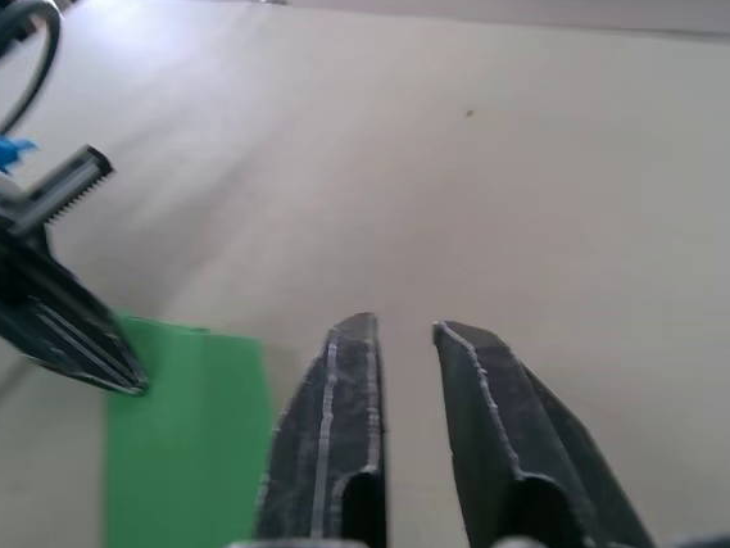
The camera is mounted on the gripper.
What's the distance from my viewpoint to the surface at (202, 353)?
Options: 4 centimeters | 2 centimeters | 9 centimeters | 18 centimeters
18 centimeters
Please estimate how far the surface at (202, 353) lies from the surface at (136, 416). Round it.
3 centimeters
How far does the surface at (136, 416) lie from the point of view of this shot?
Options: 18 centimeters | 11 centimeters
18 centimeters
